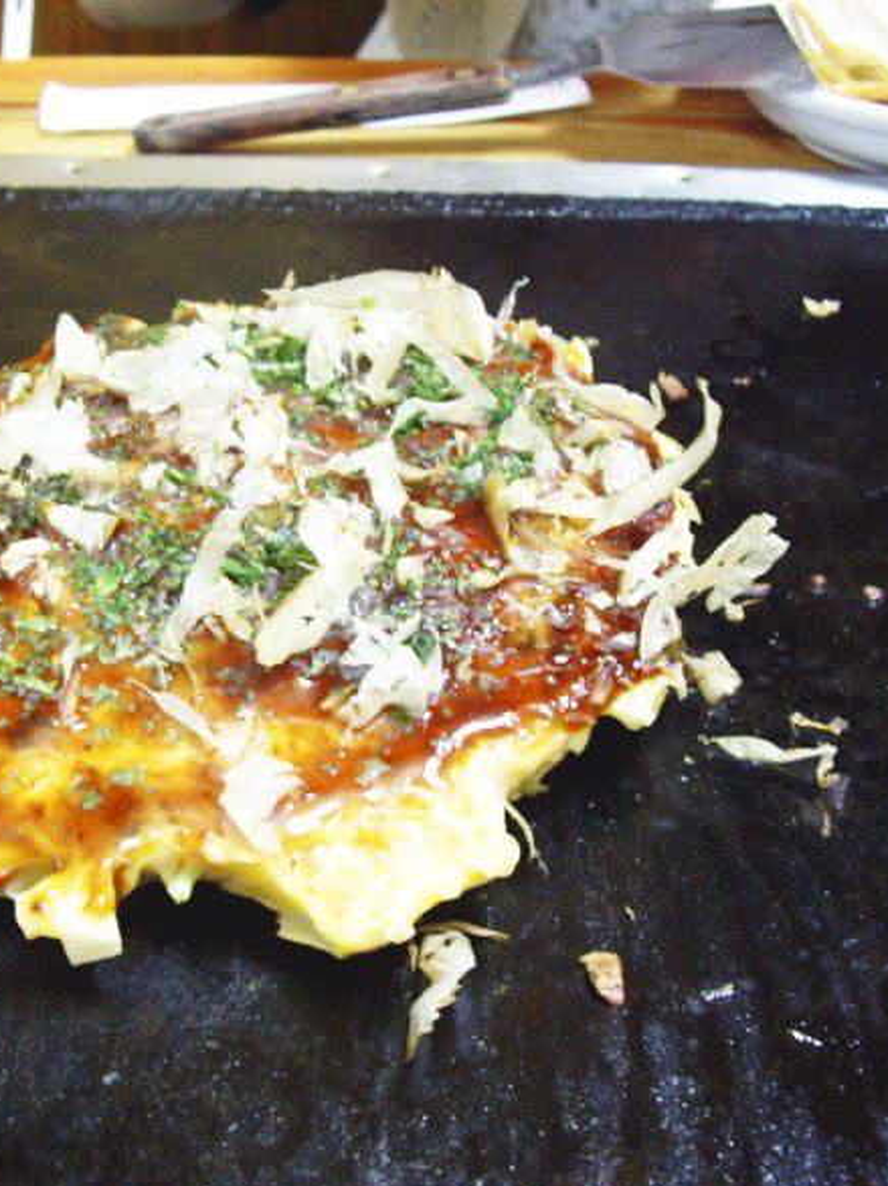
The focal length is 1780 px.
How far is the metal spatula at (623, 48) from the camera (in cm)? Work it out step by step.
Edges: (138, 125), (803, 57)
True span across the view ≈ 21.9 cm
Span in pixels = √((803 − 138)² + (125 − 57)²) = 668 px
Depth = focal length × true span / span in pixels = 1780 × 21.9 / 668 = 58.4 cm
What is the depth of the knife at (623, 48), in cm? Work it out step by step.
Edges: (136, 125), (803, 57)
True span across the view ≈ 22.0 cm
Span in pixels = √((803 − 136)² + (125 − 57)²) = 670 px
Depth = focal length × true span / span in pixels = 1780 × 22.0 / 670 = 58.4 cm
